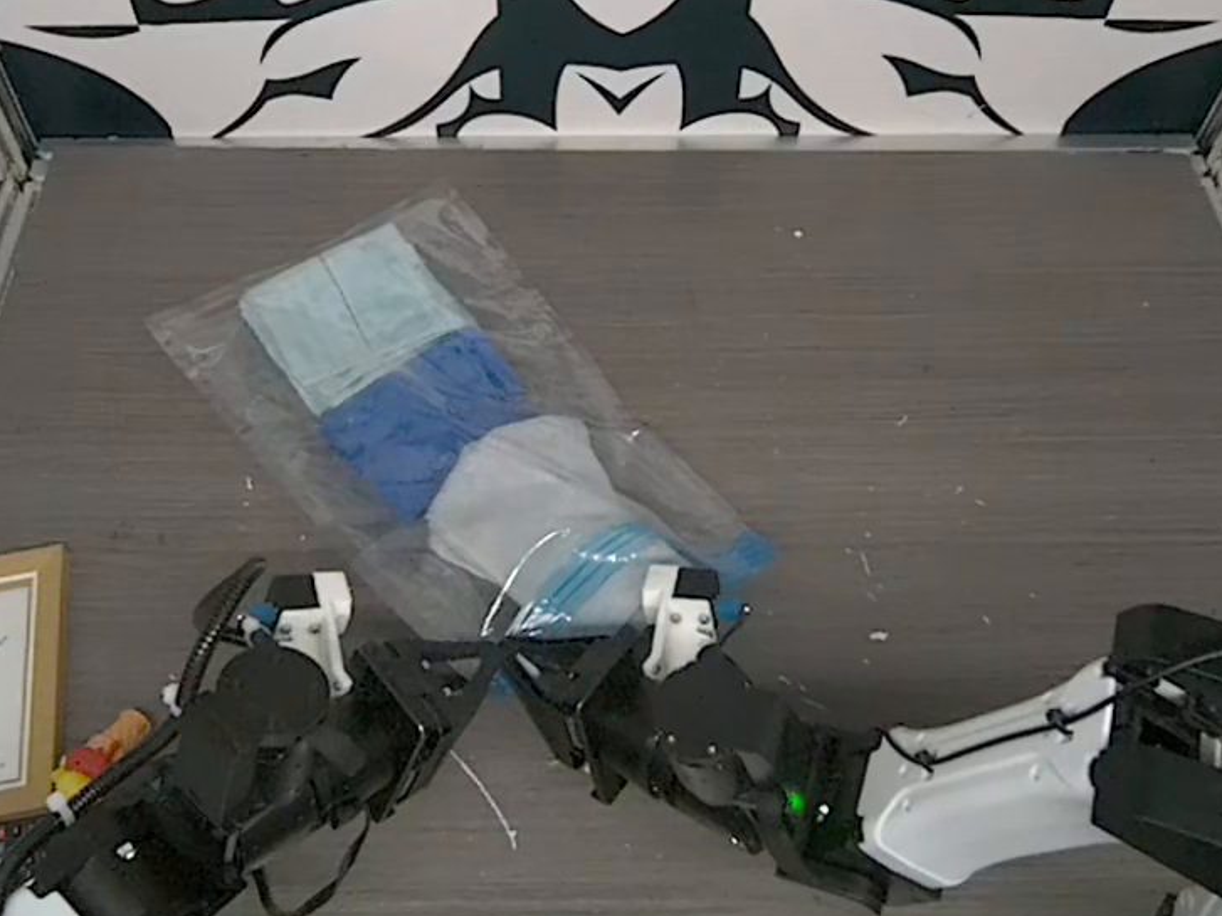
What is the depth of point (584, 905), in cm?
81.3
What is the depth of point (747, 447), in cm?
101.6
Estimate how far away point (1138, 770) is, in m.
0.470
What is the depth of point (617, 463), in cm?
99.4
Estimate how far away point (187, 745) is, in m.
0.613
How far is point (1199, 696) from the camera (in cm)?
52.4
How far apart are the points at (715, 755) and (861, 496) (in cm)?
39.5
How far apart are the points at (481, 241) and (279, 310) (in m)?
0.189
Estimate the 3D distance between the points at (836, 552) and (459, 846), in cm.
34.6
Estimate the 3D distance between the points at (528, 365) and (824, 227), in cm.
33.0
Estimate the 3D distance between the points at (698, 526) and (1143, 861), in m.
0.466
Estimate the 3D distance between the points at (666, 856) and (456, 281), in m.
0.492
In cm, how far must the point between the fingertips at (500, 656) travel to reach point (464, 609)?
3.8
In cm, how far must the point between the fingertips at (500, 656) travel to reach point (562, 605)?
5.1
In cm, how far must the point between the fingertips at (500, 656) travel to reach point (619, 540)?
10.7
